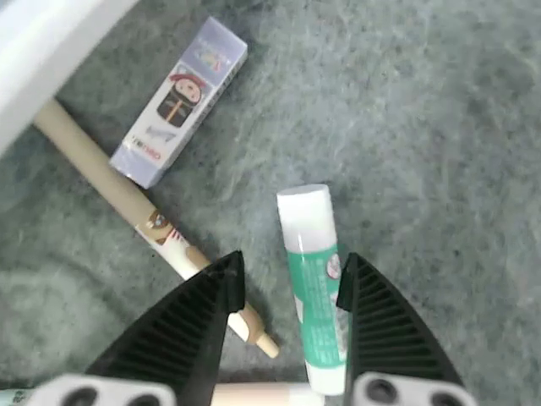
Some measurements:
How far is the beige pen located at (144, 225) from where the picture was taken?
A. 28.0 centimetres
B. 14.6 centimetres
B
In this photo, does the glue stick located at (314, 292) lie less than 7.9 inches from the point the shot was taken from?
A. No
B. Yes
B
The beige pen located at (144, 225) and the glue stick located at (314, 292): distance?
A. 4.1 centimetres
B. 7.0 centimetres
B
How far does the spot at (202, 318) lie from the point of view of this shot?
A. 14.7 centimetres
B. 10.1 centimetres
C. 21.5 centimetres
B
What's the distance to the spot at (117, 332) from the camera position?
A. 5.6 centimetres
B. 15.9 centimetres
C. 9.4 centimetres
B
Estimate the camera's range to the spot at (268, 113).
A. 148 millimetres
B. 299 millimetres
A
